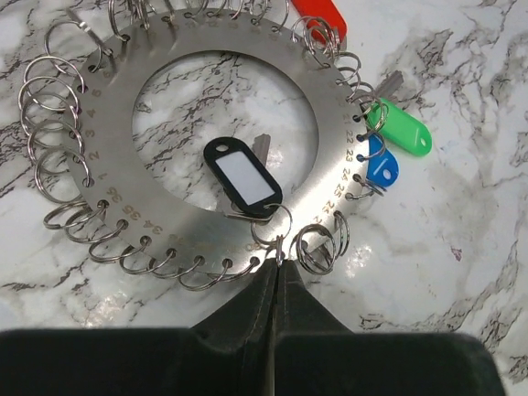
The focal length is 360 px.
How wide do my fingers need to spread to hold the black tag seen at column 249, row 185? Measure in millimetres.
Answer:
Approximately 21 millimetres.
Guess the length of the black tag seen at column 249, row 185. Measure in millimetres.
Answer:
Approximately 45 millimetres.
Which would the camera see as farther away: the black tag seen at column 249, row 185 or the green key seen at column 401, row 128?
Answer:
The green key.
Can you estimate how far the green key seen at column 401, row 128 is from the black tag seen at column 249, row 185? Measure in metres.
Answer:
Approximately 0.096 metres.
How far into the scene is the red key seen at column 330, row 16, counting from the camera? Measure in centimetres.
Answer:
Approximately 20.6 centimetres.
